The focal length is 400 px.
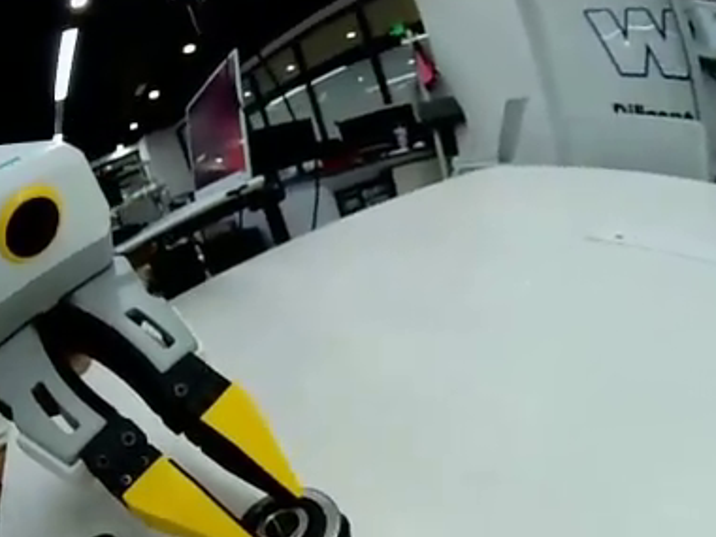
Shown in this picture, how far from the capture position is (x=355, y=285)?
0.37m

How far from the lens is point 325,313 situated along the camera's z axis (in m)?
0.33

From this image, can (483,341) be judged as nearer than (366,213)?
Yes

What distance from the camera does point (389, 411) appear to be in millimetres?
191

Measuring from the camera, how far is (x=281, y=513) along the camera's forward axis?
11.9 cm

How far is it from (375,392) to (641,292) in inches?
8.58

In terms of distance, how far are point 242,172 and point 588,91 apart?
2048 mm

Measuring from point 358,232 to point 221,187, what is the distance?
12.33 inches

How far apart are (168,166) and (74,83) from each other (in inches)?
80.41

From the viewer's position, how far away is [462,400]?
0.19 meters

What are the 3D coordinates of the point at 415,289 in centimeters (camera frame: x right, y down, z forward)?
(4.8, 1.7, 33.2)

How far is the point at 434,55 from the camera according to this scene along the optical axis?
2399mm

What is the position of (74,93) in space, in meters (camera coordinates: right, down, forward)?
(-2.802, -2.038, 3.105)

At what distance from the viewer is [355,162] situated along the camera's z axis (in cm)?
233.8

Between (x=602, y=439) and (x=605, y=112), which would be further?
(x=605, y=112)

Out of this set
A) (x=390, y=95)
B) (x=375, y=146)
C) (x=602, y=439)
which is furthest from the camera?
(x=390, y=95)

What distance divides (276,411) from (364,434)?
60 millimetres

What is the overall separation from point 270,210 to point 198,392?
2.265ft

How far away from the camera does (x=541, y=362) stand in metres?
0.20

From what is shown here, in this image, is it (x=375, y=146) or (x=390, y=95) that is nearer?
(x=375, y=146)

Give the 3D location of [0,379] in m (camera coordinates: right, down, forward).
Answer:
(-0.131, 0.032, 0.099)

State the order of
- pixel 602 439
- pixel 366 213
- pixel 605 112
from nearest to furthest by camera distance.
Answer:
pixel 602 439 < pixel 366 213 < pixel 605 112

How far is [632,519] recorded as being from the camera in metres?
0.10
